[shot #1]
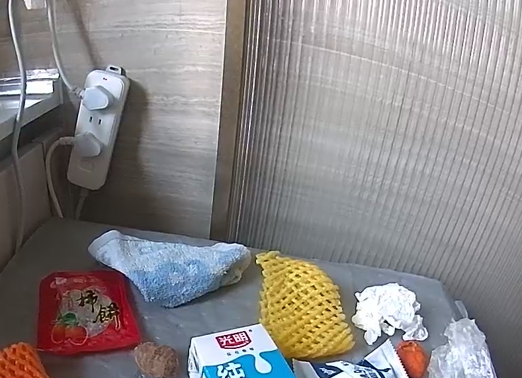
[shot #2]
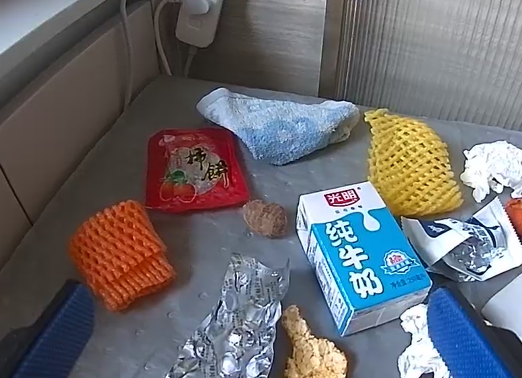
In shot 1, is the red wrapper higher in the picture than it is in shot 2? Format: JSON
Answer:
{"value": "no"}
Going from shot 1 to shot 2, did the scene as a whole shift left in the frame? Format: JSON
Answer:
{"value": "no"}
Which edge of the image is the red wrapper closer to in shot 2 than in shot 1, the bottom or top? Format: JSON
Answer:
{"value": "top"}
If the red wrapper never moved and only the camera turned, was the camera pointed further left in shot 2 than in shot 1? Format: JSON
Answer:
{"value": "yes"}
